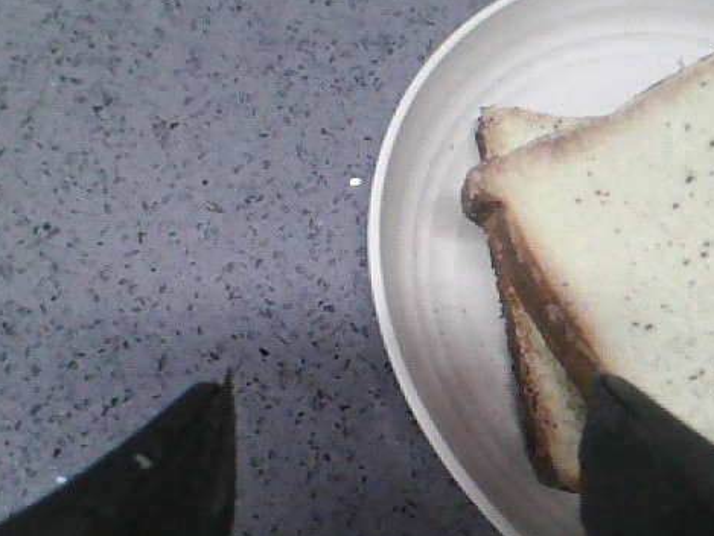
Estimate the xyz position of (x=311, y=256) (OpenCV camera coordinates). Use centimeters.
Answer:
(-1.3, -0.3, 21.5)

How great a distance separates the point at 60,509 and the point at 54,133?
6.64 inches

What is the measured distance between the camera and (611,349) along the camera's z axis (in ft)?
0.540

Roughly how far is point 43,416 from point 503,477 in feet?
0.381

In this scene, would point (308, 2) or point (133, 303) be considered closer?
point (133, 303)

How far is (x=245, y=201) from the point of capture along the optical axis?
220 mm

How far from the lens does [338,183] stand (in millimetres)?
224

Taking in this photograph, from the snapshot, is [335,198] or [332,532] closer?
[332,532]

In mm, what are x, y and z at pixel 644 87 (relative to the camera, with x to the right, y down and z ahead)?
(94, -59, 238)

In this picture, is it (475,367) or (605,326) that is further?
(475,367)

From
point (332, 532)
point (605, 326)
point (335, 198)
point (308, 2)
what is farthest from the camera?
point (308, 2)

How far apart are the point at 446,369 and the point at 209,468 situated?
105 mm

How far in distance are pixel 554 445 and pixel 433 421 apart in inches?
1.35

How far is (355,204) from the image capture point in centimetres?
22.2

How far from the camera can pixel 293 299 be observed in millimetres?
211

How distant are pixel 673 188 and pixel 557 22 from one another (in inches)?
3.21

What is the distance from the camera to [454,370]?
0.653 feet

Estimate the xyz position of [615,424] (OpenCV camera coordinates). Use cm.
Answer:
(3.5, 2.1, 10.0)

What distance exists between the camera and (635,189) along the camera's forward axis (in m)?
0.174

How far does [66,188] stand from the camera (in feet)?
0.716

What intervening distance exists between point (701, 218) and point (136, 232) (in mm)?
149

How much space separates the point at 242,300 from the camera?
21.0 cm

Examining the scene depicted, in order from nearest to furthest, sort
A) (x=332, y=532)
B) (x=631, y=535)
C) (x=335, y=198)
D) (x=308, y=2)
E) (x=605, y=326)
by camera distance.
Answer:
(x=631, y=535) → (x=605, y=326) → (x=332, y=532) → (x=335, y=198) → (x=308, y=2)
